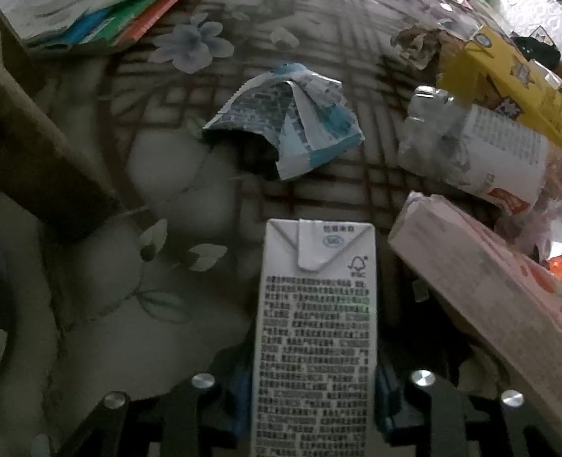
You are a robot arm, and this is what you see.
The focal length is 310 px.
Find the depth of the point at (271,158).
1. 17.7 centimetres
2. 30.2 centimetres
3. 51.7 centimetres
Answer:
1
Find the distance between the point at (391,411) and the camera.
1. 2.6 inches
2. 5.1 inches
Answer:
1
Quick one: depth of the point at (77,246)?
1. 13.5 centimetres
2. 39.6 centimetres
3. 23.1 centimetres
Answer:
1
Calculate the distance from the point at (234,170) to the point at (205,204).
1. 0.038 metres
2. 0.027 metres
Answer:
2
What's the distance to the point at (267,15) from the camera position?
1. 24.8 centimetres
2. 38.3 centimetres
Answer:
1
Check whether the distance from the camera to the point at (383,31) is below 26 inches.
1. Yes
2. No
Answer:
1
